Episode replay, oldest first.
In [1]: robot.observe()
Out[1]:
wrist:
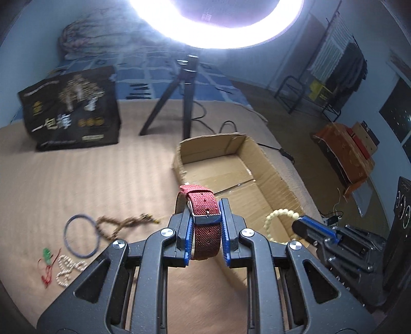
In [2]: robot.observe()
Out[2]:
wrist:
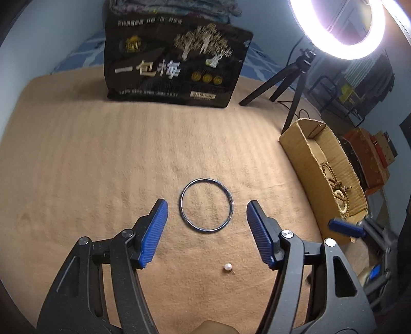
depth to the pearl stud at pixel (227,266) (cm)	15.6
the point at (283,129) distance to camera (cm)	32.9
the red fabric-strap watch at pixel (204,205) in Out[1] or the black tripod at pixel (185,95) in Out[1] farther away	black tripod
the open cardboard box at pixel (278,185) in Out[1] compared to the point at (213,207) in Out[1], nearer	point at (213,207) in Out[1]
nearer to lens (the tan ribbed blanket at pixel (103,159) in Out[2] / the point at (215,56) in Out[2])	tan ribbed blanket at pixel (103,159) in Out[2]
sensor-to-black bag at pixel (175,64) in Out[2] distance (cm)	22.2
